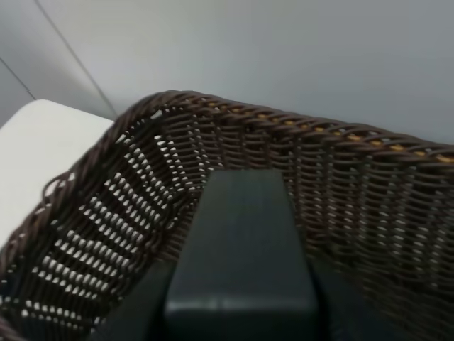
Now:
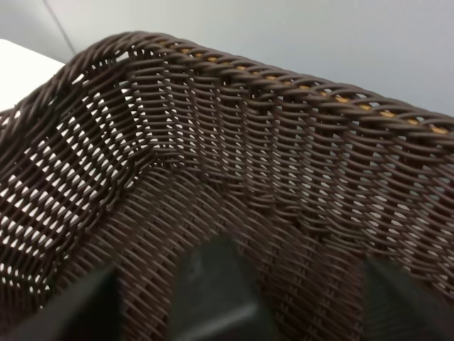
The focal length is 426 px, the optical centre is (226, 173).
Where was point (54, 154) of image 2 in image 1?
[104, 207]
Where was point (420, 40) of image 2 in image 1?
[422, 74]
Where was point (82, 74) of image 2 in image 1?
[123, 135]
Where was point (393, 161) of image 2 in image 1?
[408, 189]
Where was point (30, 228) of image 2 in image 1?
[88, 275]
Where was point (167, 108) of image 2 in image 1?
[199, 154]
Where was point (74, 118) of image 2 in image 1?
[119, 173]
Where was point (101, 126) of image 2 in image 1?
[142, 177]
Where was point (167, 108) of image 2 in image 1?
[198, 154]
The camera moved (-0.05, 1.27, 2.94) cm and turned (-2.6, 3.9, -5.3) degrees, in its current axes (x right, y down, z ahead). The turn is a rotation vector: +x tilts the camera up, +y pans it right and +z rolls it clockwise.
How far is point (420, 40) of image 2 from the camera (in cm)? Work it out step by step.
In image 1: (422, 74)
Lens distortion: small
Corrected for the turn = (422, 74) rotated by (2.6, -3.9, 5.3) degrees = (399, 74)
Disparity in y = 74 - 40 = 34 px
Pixels from centre = 74 - 173 = -99 px
Depth = (focal length * move down - pixels from centre * move ahead) / disparity = (426 * 1.27 - (-99) * 2.94) / 34 = (541.02 - (-291.06)) / 34 = 832.08 / 34 = 24.5 cm
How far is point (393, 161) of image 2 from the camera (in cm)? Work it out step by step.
In image 1: (408, 189)
Lens distortion: small
Corrected for the turn = (408, 189) rotated by (2.6, -3.9, 5.3) degrees = (373, 184)
Disparity in y = 184 - 161 = 23 px
Pixels from centre = 184 - 173 = 11 px
Depth = (focal length * move down - pixels from centre * move ahead) / disparity = (426 * 1.27 - 11 * 2.94) / 23 = (541.02 - 32.34) / 23 = 508.68 / 23 = 22.1 cm
